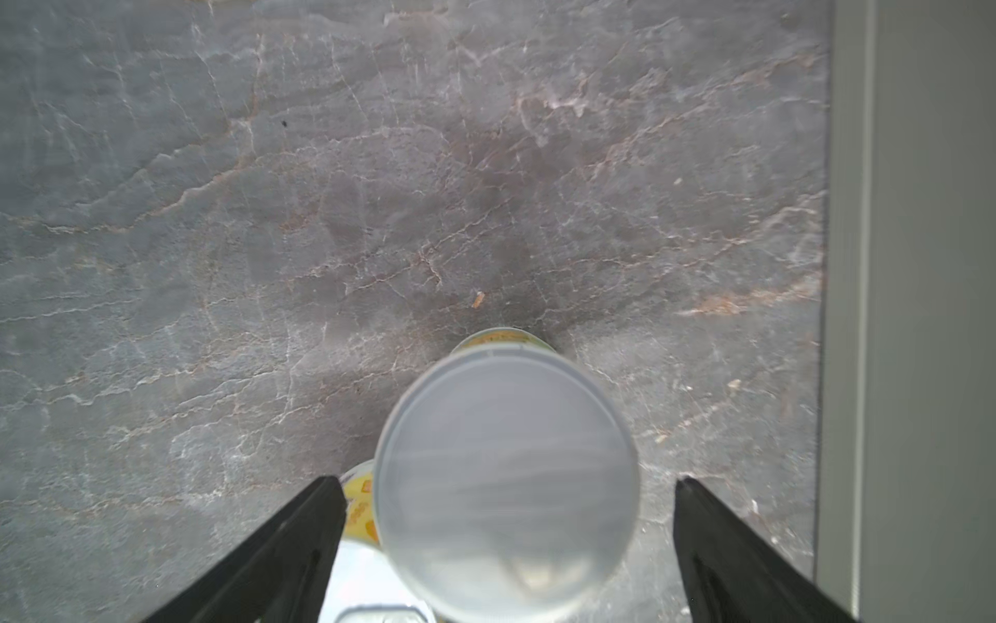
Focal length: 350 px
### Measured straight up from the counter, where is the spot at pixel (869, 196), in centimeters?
about 1.9 cm

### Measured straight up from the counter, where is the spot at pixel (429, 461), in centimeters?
about 8.6 cm

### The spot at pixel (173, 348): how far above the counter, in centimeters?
about 0.0 cm

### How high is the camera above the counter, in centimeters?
about 18.2 cm

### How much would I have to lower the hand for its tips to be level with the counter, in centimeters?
about 8.8 cm

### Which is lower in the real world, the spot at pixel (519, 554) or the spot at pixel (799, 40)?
the spot at pixel (799, 40)

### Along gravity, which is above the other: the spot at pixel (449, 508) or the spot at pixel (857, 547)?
the spot at pixel (449, 508)

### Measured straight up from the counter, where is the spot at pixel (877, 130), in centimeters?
about 2.1 cm

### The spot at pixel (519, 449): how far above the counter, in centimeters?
about 8.6 cm

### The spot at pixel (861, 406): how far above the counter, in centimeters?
about 1.9 cm

